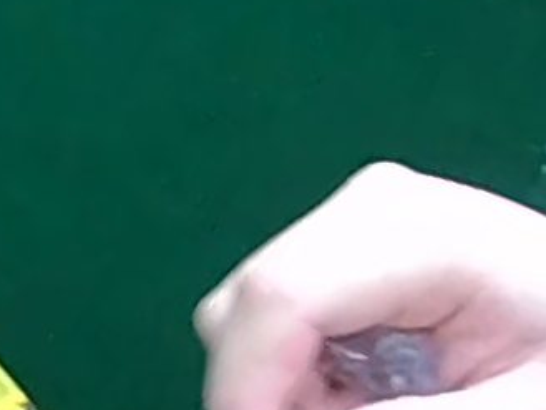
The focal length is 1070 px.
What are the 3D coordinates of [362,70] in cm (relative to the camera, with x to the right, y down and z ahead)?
(3.3, -5.0, 40.3)

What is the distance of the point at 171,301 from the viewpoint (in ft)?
1.155

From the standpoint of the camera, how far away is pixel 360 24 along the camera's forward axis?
1.339 ft

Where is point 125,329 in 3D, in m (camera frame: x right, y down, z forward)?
(-0.047, 0.040, 0.342)

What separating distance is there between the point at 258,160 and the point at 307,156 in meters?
0.018

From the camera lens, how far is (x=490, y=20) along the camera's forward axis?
1.331 feet

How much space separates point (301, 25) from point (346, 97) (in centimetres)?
3.5

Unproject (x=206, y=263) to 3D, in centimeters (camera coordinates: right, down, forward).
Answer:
(-2.3, 2.0, 36.2)

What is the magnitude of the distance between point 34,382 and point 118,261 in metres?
0.052

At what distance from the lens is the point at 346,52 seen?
0.406 meters

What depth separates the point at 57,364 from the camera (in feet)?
1.085

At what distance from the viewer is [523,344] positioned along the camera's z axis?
0.204 meters

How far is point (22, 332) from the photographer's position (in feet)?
1.100

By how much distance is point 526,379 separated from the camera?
0.655ft

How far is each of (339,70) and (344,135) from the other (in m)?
0.026

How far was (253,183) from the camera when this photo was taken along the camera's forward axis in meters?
0.387
